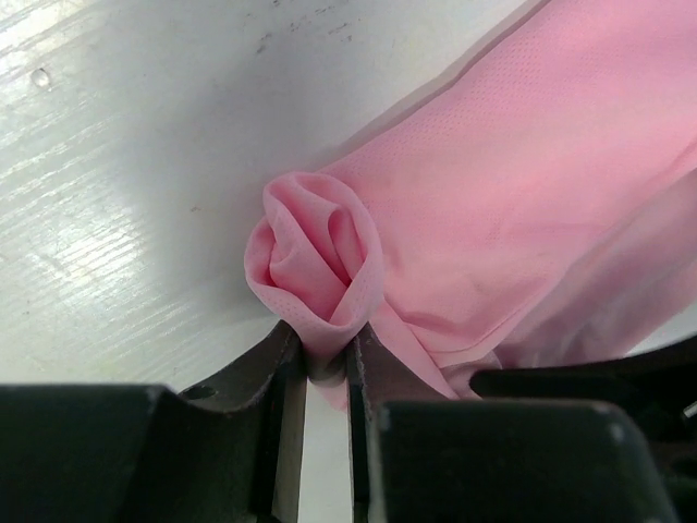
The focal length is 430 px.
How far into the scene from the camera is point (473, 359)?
198 millimetres

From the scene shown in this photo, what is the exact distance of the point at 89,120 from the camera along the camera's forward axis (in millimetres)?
102

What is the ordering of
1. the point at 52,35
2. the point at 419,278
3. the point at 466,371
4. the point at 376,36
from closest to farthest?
the point at 52,35, the point at 376,36, the point at 419,278, the point at 466,371

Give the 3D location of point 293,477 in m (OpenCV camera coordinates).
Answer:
(-0.013, 0.051, 0.101)

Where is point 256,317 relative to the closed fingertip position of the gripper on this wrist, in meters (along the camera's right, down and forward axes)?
(-0.026, 0.001, 0.002)

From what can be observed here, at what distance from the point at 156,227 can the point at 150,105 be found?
0.034m

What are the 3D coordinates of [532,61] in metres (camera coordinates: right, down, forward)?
(0.059, -0.064, 0.134)

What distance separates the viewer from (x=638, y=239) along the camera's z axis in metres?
0.202

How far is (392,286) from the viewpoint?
0.536ft

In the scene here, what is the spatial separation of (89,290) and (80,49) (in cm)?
6.5

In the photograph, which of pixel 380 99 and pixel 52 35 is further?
pixel 380 99

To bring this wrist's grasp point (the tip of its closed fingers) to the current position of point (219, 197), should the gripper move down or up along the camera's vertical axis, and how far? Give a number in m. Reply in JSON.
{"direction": "up", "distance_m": 0.037}

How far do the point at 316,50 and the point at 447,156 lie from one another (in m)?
0.055

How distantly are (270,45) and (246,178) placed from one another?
0.036 metres

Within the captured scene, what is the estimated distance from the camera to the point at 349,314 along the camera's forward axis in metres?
0.131

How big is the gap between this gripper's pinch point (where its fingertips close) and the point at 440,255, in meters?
0.048

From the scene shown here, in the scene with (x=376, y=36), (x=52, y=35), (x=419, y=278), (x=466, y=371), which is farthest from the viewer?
(x=466, y=371)

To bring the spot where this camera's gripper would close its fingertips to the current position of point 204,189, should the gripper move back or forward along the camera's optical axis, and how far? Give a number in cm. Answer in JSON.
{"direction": "back", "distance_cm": 2.9}

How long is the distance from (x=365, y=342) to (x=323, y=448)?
0.126 m

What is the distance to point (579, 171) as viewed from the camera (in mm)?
166

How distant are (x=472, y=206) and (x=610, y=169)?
64 millimetres

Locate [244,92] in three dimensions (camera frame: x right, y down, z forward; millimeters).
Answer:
(-27, -45, 111)

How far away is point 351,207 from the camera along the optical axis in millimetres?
137

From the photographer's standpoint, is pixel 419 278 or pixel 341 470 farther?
pixel 341 470

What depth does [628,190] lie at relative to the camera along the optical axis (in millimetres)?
179

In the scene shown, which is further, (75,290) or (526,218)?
(526,218)

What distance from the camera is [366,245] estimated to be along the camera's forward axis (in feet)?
0.467
